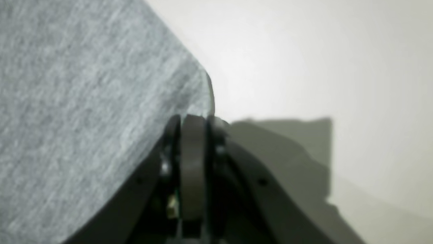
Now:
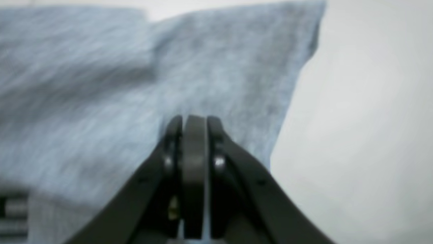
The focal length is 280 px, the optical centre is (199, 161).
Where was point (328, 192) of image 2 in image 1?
out of view
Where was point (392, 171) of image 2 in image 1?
out of view
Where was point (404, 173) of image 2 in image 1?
out of view
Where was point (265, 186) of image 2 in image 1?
on the gripper
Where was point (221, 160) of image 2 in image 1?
moved
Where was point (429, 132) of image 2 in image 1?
out of view
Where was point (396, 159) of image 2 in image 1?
out of view
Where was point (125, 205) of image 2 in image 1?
on the gripper
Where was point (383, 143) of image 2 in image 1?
out of view
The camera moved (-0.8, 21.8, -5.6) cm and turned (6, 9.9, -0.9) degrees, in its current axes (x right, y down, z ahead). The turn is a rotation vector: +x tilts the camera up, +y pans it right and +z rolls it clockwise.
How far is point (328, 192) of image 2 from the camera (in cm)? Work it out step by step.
In image 1: out of view, so can't triangulate
Estimated depth ≈ 19.8 cm
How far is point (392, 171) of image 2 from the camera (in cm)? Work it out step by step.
In image 1: out of view, so can't triangulate
Estimated depth ≈ 19.8 cm
